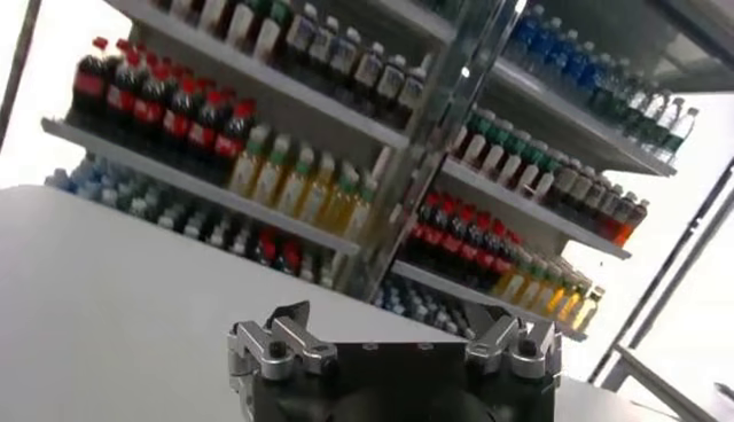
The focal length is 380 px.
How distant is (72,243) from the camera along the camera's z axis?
429 mm

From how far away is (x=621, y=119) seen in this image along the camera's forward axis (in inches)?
52.69

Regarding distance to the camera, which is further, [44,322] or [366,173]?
[366,173]

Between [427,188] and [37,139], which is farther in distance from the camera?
[37,139]

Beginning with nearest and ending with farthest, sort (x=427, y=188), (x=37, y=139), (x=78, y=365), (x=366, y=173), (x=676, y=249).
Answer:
(x=78, y=365) < (x=427, y=188) < (x=366, y=173) < (x=37, y=139) < (x=676, y=249)

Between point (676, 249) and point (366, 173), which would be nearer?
point (366, 173)

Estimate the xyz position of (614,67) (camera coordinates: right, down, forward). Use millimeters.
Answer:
(846, -513, 1285)

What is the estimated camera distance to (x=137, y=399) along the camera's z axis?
29.5cm

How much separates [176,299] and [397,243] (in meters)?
0.721

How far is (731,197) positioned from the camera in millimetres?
2139

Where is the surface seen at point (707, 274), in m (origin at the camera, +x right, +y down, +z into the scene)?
(2.029, 0.343, 2.239)

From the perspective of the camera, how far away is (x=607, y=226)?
55.47 inches

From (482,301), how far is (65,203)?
1181 millimetres

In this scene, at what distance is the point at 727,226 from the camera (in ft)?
7.152

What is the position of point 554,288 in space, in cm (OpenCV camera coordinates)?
(68.8, 26.1, 138.3)

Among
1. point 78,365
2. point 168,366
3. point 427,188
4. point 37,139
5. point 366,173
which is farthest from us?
point 37,139

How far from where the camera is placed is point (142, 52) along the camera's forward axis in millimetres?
1125

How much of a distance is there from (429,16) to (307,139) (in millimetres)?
585

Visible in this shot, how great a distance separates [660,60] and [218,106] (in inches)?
66.08

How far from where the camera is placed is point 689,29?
127.3 centimetres

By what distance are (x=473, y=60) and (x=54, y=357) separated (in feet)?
3.373

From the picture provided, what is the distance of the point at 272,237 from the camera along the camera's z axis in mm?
1230

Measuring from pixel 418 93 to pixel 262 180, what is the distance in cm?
53.1
